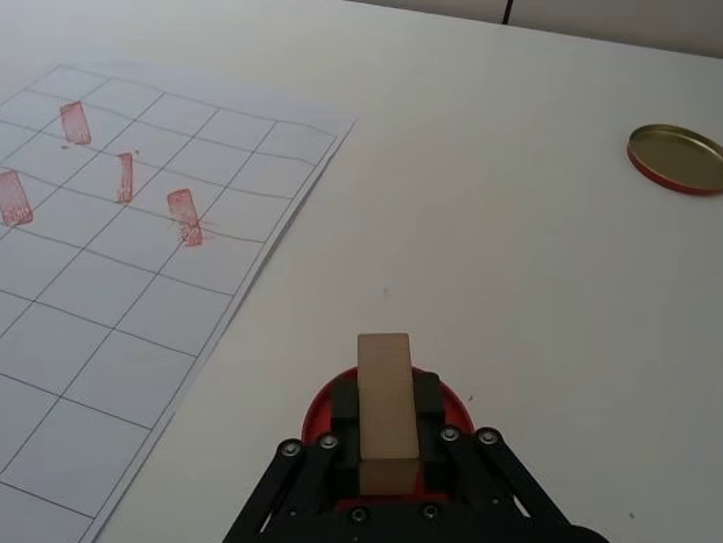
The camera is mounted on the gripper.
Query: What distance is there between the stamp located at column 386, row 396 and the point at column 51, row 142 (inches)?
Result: 9.7 in
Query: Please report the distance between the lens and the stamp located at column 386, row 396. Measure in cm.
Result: 16.5 cm
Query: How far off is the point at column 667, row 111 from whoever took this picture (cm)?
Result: 35.2 cm
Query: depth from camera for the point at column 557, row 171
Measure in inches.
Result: 12.1 in
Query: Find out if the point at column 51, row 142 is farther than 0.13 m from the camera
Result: yes
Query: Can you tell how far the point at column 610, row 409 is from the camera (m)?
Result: 0.219 m
